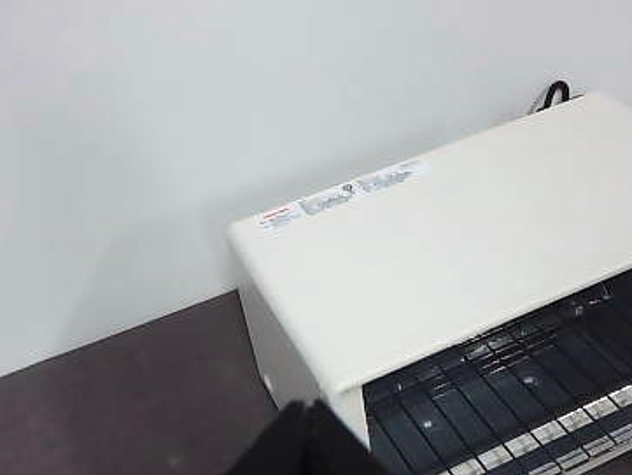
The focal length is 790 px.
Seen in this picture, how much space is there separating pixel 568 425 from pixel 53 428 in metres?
0.479

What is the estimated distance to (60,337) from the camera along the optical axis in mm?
849

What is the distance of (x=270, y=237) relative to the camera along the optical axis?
61.7 centimetres

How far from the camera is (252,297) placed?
2.020 ft

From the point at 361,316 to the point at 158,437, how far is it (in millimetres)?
308

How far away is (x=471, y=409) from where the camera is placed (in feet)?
2.188

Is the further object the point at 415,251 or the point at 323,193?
the point at 323,193

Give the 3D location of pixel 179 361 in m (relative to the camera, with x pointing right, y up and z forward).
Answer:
(-0.142, -0.130, 0.821)

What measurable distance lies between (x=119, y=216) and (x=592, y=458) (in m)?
0.491

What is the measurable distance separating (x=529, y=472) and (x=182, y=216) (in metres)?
0.425

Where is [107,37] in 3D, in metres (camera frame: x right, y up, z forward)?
(-0.183, 0.175, 0.704)

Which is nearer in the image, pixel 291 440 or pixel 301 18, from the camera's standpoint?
pixel 291 440

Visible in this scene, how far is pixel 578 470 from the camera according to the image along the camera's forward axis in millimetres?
616

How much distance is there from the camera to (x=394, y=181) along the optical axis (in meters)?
0.657

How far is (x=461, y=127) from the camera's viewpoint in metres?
0.912

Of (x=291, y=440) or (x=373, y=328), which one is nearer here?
(x=291, y=440)

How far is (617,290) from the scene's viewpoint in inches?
26.66
